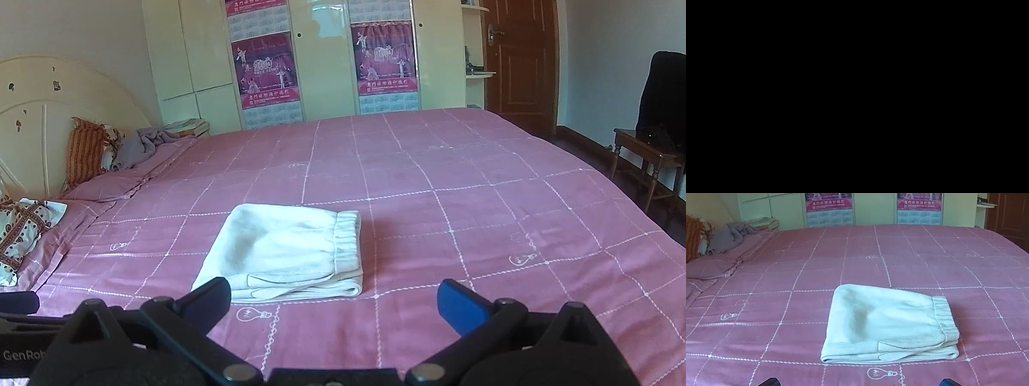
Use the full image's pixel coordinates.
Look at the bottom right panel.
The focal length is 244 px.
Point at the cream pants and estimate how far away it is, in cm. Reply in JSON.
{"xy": [890, 323], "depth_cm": 54.5}
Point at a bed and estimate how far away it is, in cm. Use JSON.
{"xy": [957, 255], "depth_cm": 95.5}
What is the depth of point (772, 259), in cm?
98.1
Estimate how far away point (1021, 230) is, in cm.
231.7
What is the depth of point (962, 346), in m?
0.52
